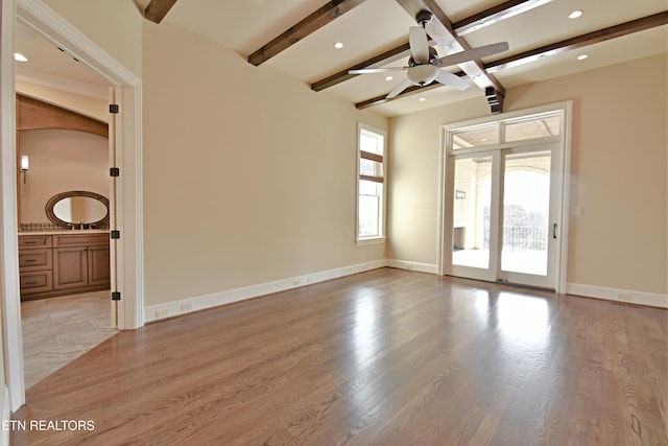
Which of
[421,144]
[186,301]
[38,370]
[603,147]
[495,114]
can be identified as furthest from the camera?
[421,144]

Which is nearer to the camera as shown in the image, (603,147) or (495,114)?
(603,147)

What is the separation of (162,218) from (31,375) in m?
1.69

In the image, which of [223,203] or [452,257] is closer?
[223,203]

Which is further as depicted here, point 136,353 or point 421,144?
point 421,144

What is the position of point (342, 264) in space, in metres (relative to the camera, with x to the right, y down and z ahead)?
(0.17, 0.82, 5.82)

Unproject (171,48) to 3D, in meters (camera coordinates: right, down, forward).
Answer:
(-1.87, -2.01, 3.43)

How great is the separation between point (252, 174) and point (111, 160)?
1.63 meters

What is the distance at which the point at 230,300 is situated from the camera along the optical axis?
4043 mm

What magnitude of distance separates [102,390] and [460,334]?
3.10 m

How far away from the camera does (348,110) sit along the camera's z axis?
581cm

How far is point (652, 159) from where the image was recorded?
13.3 feet

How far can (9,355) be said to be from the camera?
1823mm

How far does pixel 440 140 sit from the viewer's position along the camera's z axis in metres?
5.96

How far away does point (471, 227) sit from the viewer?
18.6 ft

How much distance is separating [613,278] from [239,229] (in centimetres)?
544

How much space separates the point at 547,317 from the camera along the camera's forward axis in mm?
3639

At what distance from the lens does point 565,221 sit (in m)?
4.65

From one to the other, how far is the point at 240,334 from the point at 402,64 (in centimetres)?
412

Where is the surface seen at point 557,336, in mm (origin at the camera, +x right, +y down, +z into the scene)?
(2307, 1172, 3062)

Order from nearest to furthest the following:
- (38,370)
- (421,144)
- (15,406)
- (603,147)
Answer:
(15,406) → (38,370) → (603,147) → (421,144)

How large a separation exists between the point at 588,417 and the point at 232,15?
464cm

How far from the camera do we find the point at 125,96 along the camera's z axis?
3.07 meters
